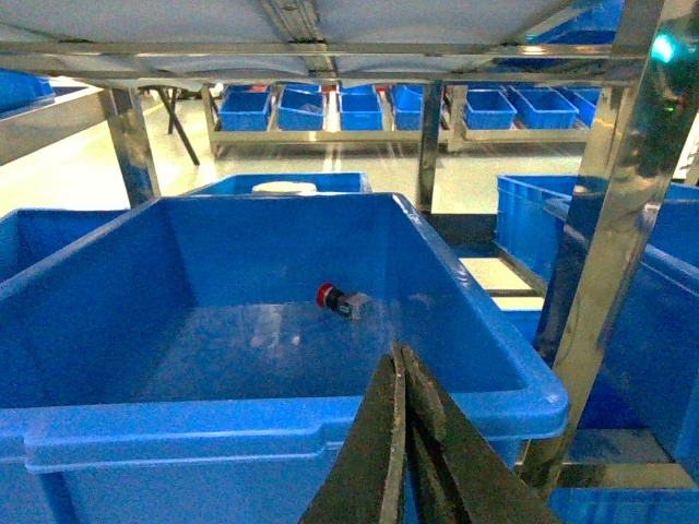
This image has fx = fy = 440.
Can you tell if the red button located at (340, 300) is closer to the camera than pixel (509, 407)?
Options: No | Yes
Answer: No
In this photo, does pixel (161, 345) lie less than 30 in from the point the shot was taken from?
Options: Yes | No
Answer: Yes
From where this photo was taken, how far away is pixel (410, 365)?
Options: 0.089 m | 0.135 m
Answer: 0.089 m
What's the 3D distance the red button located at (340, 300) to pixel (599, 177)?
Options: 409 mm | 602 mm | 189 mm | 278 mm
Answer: 409 mm
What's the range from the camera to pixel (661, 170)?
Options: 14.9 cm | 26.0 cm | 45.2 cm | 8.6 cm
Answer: 26.0 cm
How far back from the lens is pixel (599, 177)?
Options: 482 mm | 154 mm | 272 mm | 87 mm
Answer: 272 mm
